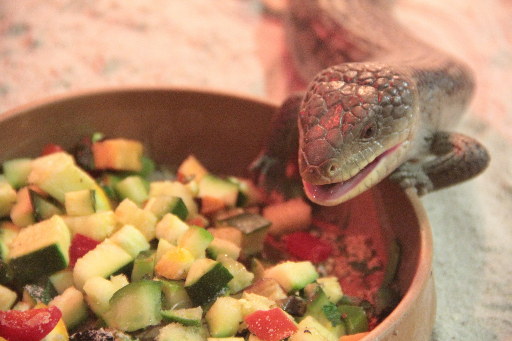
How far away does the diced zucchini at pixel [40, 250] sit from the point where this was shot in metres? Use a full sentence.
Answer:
Along the camera's viewing axis, the diced zucchini at pixel [40, 250] is 0.181 meters out.
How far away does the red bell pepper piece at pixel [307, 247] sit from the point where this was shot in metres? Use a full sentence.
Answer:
Along the camera's viewing axis, the red bell pepper piece at pixel [307, 247] is 0.218 meters out.
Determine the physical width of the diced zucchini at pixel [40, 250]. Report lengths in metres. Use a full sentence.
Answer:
The diced zucchini at pixel [40, 250] is approximately 0.016 meters in width.
